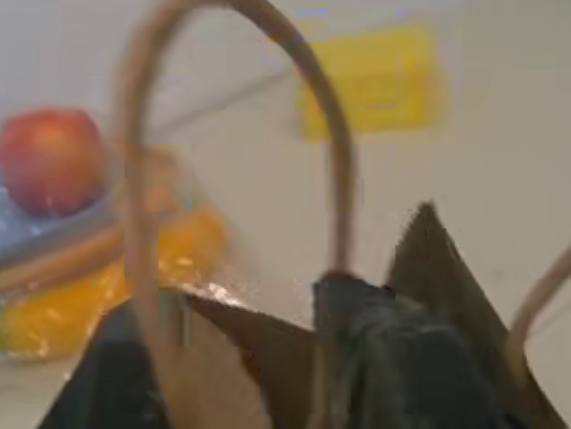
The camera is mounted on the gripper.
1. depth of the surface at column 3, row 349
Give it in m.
0.426 m.
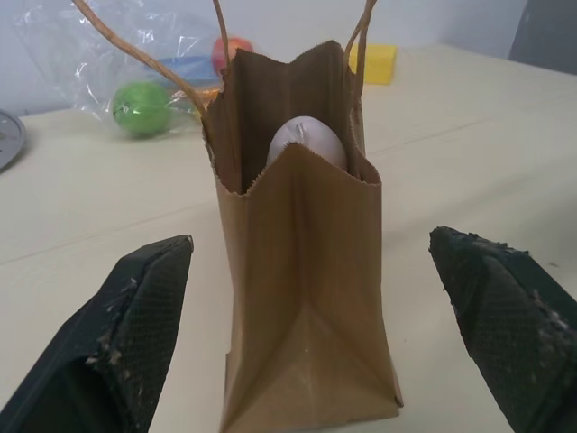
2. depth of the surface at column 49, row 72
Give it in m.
0.456 m.
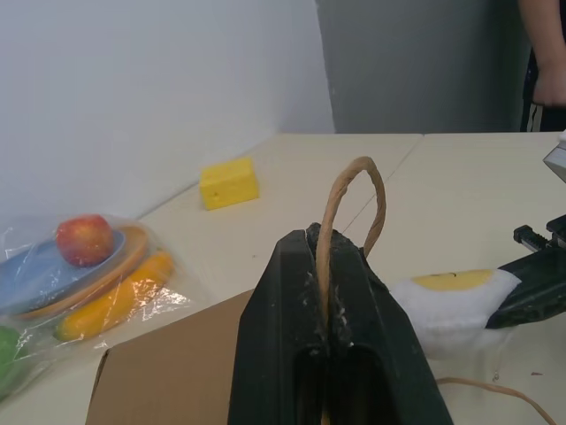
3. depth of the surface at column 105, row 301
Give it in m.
0.396 m.
